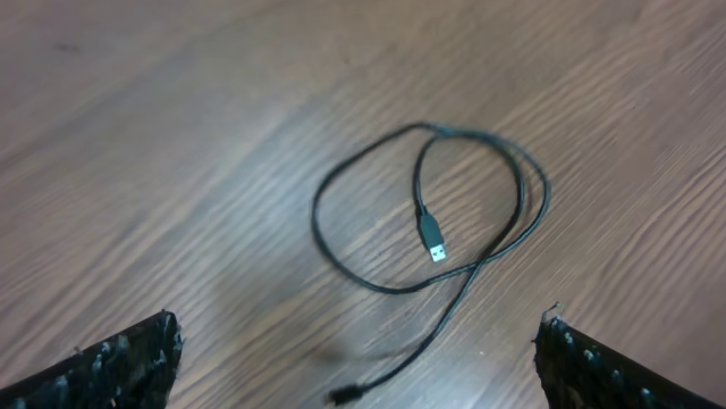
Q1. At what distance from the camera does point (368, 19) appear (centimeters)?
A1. 33.9 centimeters

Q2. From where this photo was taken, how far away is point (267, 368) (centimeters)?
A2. 28.3 centimeters

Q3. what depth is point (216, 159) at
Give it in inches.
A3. 11.8 inches

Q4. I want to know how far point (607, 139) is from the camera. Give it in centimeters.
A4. 36.2 centimeters

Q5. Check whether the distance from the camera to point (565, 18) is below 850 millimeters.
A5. yes

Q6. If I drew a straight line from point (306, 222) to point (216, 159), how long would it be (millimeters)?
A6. 89 millimeters

